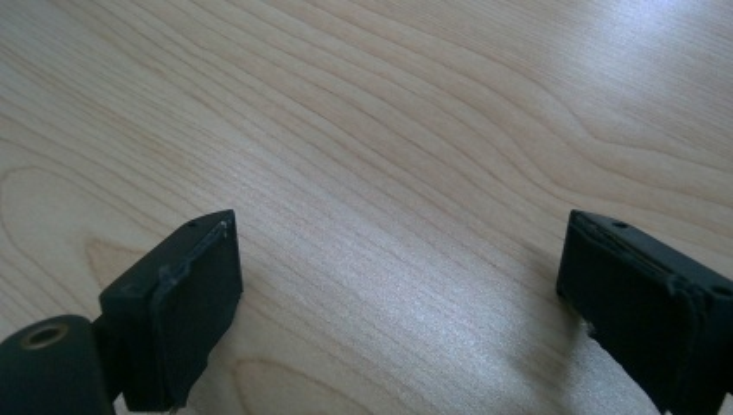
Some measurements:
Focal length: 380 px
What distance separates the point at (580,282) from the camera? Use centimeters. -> 8.1 centimeters or so.
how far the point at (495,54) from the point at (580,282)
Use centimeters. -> 9.7 centimeters
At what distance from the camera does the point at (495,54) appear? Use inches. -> Somewhere near 5.6 inches.
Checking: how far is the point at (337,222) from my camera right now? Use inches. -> Maybe 4.3 inches.
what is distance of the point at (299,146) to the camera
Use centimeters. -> 12.3 centimeters.
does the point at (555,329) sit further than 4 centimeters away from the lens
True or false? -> true
